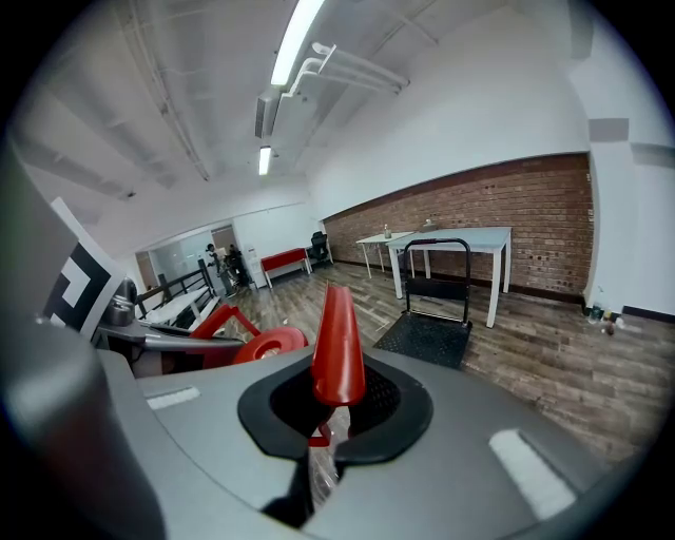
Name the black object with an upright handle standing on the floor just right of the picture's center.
It is a black platform cart.

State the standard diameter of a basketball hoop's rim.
18 inches (about 46 cm)

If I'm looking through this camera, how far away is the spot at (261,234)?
4.3 m.

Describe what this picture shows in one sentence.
A fisheye view from a gripper with a red finger shows a room with a wood-look floor, a brick-panelled white wall, several tables and a black platform cart.

